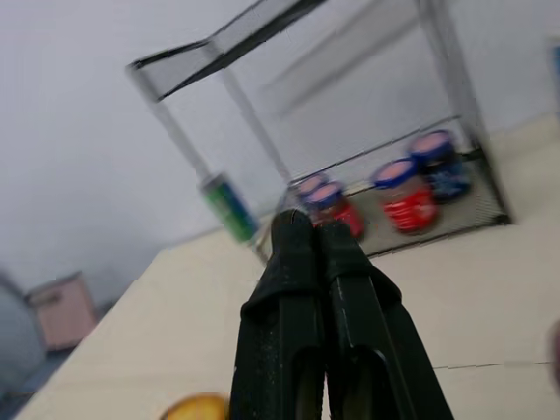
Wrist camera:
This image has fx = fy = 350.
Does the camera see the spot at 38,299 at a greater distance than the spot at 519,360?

Yes.

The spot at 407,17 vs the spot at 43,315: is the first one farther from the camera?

No.

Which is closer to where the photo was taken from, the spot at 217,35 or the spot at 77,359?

spot at 217,35

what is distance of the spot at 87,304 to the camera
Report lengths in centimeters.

94.0

